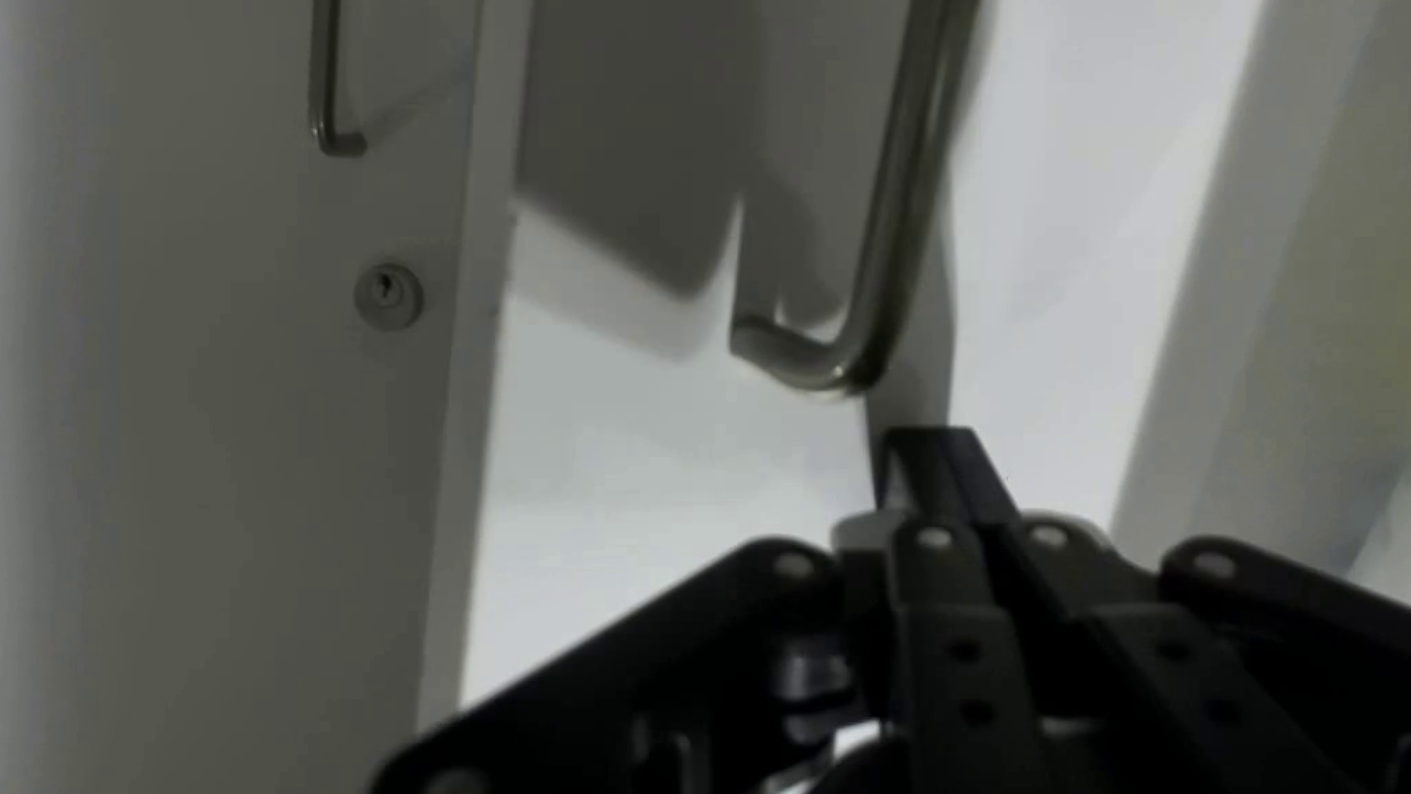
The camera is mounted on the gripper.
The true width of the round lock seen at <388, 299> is 1.0 in.
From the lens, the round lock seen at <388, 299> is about 14.4 in away.
